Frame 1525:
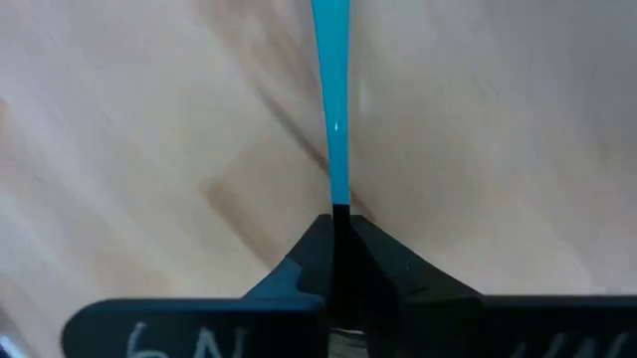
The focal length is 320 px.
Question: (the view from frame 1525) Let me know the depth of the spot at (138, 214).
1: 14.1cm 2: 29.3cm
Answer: 1

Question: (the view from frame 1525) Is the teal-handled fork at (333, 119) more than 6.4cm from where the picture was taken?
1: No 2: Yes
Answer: 2

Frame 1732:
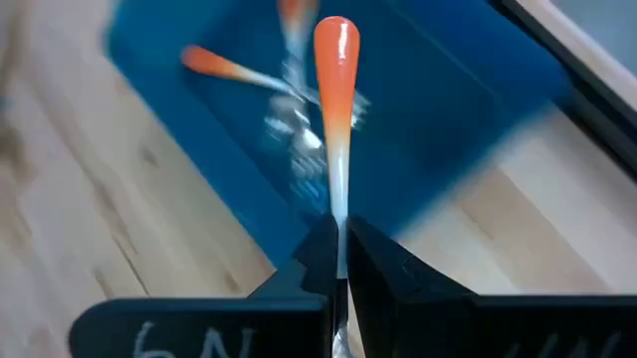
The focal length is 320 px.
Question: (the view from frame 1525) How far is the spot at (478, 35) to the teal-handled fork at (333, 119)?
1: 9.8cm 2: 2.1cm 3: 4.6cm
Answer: 3

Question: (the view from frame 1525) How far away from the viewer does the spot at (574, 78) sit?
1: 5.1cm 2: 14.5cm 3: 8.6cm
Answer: 3

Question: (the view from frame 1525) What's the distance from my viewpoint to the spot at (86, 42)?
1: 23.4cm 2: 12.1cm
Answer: 2

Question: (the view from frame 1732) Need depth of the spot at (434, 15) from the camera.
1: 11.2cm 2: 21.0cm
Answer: 2

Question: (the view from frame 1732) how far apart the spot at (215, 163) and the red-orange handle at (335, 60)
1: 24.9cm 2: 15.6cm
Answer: 2

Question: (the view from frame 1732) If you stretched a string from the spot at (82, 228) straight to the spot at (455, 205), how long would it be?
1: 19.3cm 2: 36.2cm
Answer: 2

